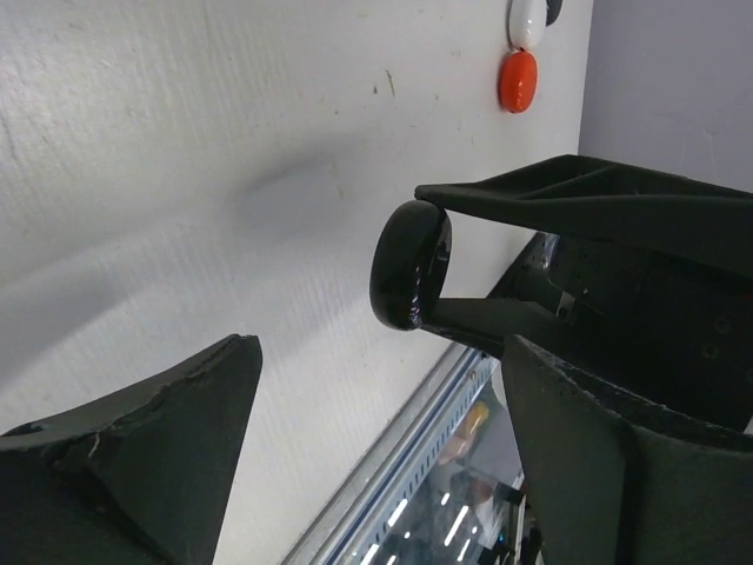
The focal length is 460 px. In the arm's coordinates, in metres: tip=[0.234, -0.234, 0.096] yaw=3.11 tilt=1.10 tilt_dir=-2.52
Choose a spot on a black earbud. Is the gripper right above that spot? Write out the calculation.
Black earbud: at (412, 258)
Spot straight below the gripper: (215, 297)
Error right in the image ≈ 0.019 m
Error up in the image ≈ 0.025 m
Image right, in the arm's axes = (cos(yaw), sin(yaw)) = (cos(3.11), sin(3.11)) = (-1.000, 0.032)
Image up, in the arm's axes = (-sin(yaw), cos(yaw)) = (-0.032, -1.000)
Move = error right * image right + error up * image up = 0.019 * (-1.000, 0.032) + 0.025 * (-0.032, -1.000) = (-0.020, -0.024) m
New position = tip + move = (0.234, -0.234) + (-0.020, -0.024) = (0.214, -0.258) m
Length of the move = sqrt((-0.020)^2 + (-0.024)^2) = 0.031 m
Lined up (within 0.02 m)? 0.031 >= 0.02, so no
